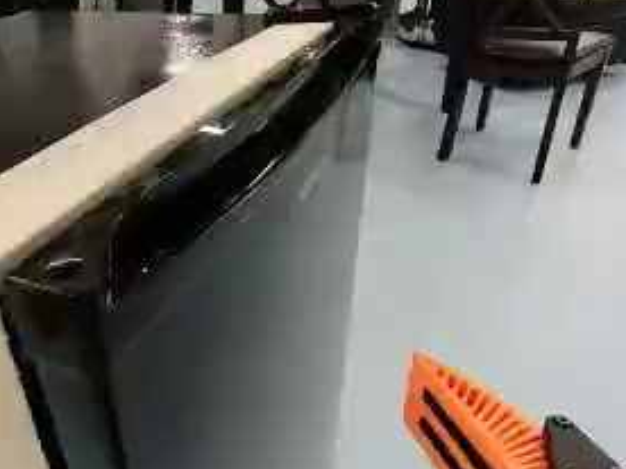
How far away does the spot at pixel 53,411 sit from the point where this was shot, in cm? 18.5 cm
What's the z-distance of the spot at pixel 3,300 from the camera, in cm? 16.4 cm
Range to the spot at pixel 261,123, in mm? 300 mm
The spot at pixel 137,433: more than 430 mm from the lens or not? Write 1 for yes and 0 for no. 0
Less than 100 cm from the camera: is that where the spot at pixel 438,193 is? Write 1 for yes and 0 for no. 0
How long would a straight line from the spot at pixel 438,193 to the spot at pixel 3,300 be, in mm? 1995 mm
